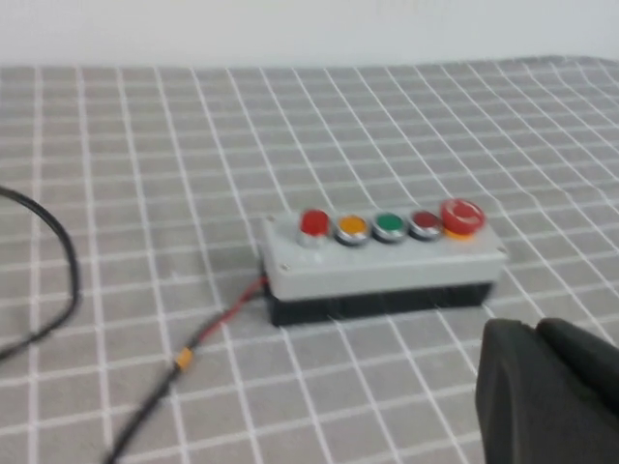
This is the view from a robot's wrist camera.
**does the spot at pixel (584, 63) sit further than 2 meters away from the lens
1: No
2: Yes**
1

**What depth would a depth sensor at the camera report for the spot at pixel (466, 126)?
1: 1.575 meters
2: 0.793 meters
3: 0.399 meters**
2

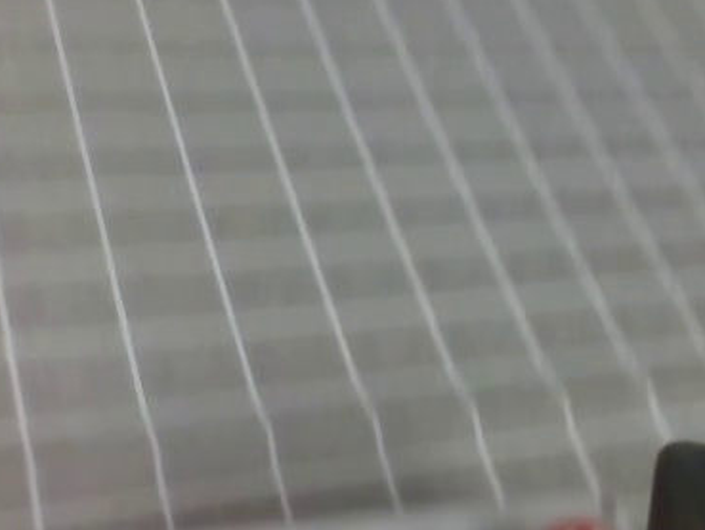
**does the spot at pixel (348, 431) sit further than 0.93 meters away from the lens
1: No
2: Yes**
1

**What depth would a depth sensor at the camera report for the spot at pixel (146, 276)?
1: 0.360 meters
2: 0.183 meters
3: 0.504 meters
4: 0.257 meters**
3

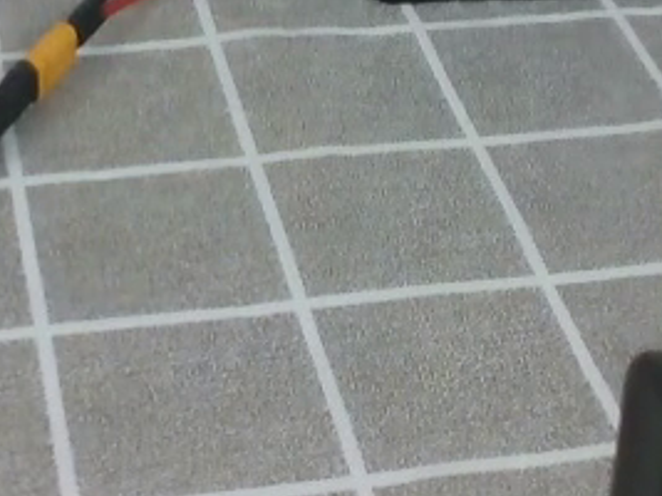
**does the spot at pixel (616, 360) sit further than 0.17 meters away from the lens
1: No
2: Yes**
2

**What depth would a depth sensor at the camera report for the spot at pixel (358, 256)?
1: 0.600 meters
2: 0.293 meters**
2

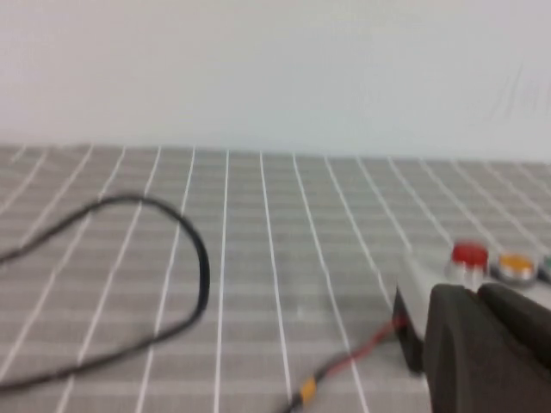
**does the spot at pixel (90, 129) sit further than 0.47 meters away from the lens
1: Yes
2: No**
1

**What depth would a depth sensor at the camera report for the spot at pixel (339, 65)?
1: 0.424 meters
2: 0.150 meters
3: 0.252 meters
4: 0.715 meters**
4

